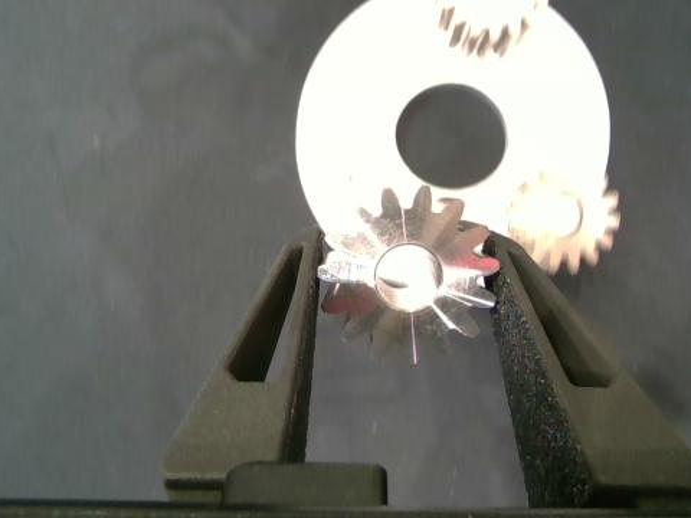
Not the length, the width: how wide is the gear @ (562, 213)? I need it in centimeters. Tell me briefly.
4.2 cm or so.
